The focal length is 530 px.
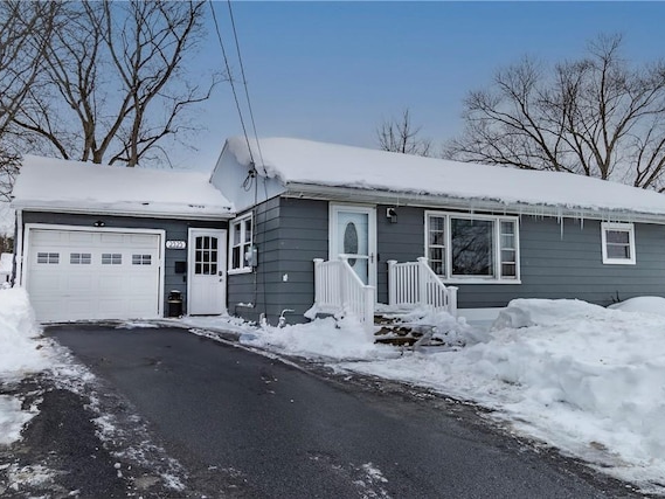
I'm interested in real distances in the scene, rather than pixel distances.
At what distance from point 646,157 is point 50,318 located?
31196 mm

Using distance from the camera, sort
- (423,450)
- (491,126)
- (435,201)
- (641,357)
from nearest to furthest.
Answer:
(423,450)
(641,357)
(435,201)
(491,126)

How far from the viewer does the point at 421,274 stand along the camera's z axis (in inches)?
395

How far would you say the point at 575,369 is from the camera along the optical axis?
5.01 meters

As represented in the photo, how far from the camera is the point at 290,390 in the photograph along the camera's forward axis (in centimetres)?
558

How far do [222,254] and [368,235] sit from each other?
4566mm

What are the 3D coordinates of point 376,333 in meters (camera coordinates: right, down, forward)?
(0.73, 1.39, 8.78)

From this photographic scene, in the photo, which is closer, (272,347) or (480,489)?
(480,489)

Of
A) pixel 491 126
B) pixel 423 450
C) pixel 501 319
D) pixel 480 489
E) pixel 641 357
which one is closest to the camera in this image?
pixel 480 489

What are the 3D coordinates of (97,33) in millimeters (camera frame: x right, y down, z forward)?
(-10554, -9719, 24116)

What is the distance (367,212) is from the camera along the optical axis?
10.8 m

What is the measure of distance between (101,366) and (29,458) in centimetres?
340

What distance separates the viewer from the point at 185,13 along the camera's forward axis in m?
24.9

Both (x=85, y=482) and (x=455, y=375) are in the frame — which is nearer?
(x=85, y=482)

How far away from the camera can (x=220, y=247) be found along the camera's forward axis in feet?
44.7

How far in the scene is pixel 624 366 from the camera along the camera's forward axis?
15.4ft

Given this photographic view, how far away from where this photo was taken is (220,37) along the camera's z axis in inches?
400

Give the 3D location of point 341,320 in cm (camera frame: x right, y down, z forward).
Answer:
(16, 119, 886)

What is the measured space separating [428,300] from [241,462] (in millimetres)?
6802

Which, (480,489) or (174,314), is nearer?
(480,489)

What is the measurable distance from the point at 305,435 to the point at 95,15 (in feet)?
82.9

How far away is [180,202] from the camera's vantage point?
1318 centimetres

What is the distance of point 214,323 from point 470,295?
5.79 metres
